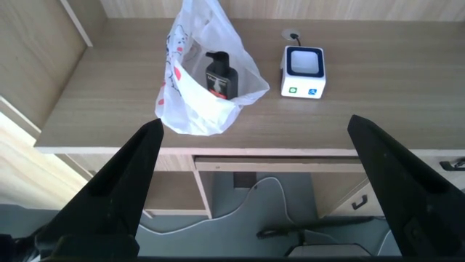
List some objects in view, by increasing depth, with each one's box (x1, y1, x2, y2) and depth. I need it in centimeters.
black pump bottle: [206, 52, 238, 100], 48.9 cm
white plastic bag: [155, 0, 270, 135], 50.4 cm

